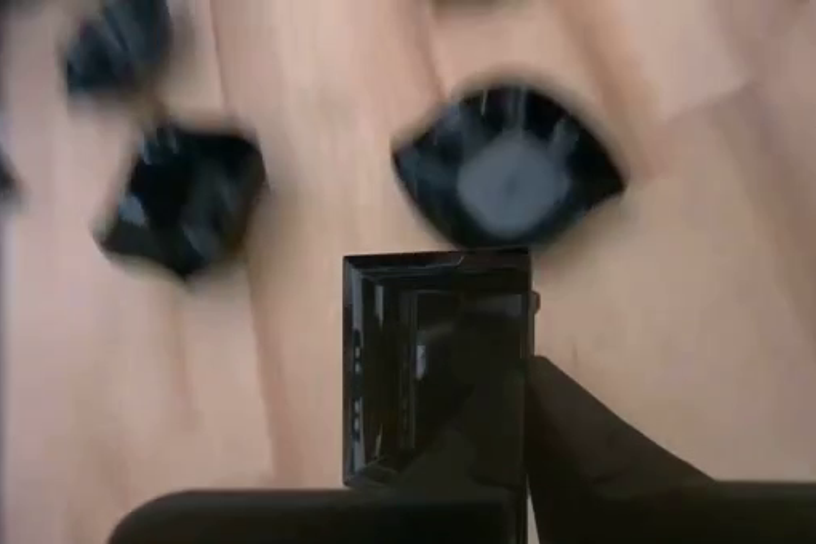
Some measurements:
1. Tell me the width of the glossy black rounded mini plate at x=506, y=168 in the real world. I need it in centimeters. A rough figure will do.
8
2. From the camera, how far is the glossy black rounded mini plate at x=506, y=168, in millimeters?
232
